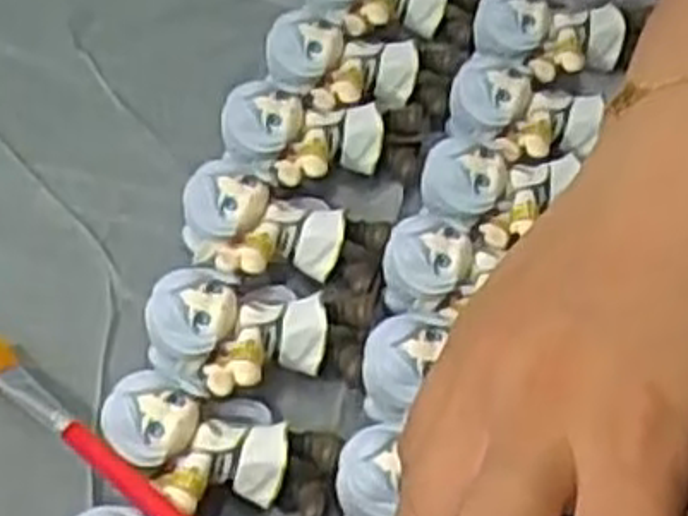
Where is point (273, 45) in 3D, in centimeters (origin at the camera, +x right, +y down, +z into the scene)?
(-2.3, -7.1, 39.3)

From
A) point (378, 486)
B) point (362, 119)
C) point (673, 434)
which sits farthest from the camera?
point (362, 119)

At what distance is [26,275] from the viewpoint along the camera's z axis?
0.367 metres

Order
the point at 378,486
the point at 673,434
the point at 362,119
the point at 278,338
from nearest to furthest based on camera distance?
1. the point at 673,434
2. the point at 378,486
3. the point at 278,338
4. the point at 362,119

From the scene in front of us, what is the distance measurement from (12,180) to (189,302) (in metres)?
0.090

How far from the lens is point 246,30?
1.401 ft

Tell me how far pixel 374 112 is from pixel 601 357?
166 millimetres

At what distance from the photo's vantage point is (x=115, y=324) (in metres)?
0.358

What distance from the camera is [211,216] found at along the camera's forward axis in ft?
1.171

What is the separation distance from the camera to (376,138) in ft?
1.244

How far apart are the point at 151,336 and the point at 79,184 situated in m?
0.071

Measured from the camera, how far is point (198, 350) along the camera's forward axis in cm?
33.6

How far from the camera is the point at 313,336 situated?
0.337 m

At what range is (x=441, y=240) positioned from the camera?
0.349 meters

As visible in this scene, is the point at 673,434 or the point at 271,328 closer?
the point at 673,434

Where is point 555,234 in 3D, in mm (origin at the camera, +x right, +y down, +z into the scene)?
(47, -5, 264)

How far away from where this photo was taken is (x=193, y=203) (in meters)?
0.360

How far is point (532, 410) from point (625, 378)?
0.76 inches

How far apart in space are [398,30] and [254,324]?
0.447ft

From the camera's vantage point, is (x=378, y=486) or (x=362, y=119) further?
(x=362, y=119)

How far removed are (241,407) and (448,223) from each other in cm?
8.1

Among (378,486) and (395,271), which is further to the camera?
(395,271)

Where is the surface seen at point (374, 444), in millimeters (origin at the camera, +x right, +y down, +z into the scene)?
(8, 48, 313)
